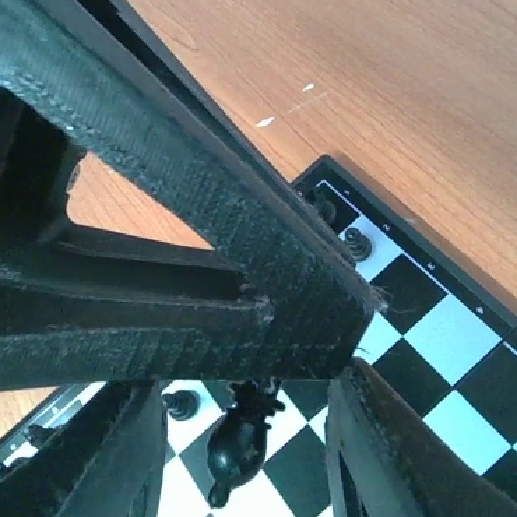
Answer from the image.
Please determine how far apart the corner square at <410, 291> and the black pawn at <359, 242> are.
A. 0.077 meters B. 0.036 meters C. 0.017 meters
B
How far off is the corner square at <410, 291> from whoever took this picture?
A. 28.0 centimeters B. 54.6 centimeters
A
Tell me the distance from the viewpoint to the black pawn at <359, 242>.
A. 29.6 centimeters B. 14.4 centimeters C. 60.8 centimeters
A
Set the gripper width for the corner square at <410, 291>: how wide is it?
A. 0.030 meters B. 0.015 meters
A
